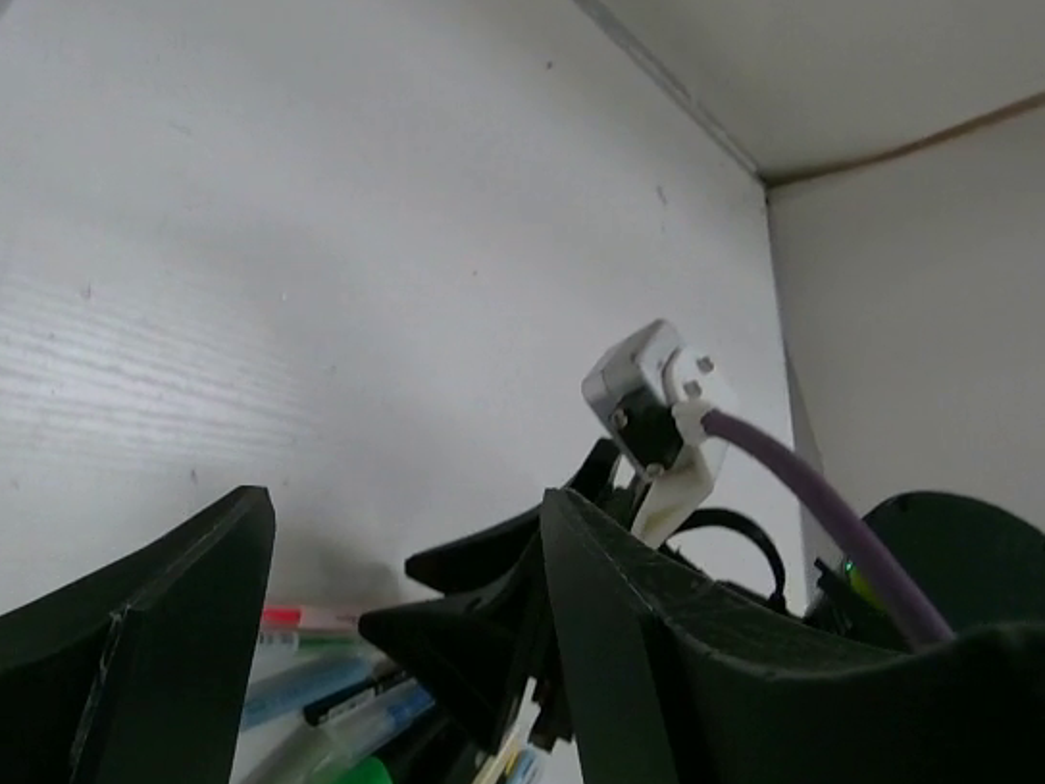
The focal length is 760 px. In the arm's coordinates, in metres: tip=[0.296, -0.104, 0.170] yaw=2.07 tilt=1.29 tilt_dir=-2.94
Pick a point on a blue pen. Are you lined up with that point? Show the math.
Blue pen: pixel (285, 692)
Going straight down, the gripper lands at: (82, 557)
Error right in the picture ≈ 0.085 m
Error up in the picture ≈ -0.050 m
Picture right, in the arm's axes = (cos(yaw), sin(yaw)) = (cos(2.07), sin(2.07)) = (-0.479, 0.878)
Picture up, in the arm's axes = (-sin(yaw), cos(yaw)) = (-0.878, -0.479)
Move = error right * picture right + error up * picture up = 0.085 * (-0.479, 0.878) + (-0.050) * (-0.878, -0.479) = (0.003, 0.099) m
Goal = tip + move = (0.296, -0.104) + (0.003, 0.099) = (0.299, -0.005) m
Distance to move = sqrt(0.003^2 + 0.099^2) = 0.099 m
Lined up (within 0.02 m)? 0.099 >= 0.02, so no
